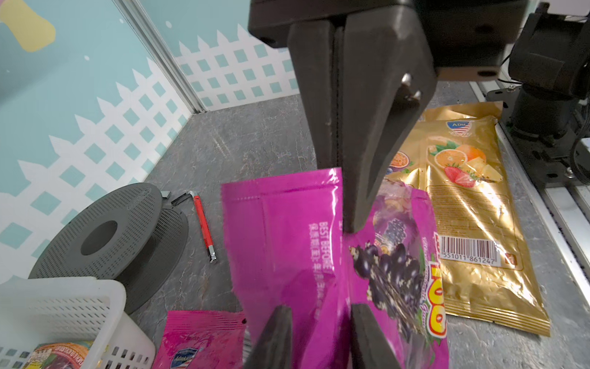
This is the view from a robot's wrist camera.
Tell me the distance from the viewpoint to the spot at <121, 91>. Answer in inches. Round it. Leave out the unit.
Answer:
24
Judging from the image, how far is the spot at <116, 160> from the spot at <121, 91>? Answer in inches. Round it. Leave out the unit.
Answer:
6
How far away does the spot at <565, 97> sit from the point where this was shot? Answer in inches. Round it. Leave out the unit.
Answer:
10
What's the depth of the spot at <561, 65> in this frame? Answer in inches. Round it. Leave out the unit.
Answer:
9
